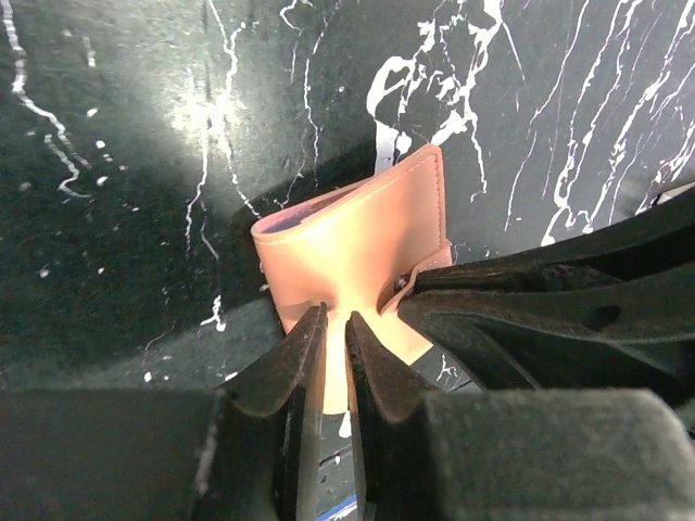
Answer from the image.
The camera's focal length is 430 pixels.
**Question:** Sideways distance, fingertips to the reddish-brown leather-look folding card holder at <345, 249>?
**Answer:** right: 0.4 centimetres

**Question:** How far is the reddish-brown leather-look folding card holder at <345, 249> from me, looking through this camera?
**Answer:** 14.0 centimetres

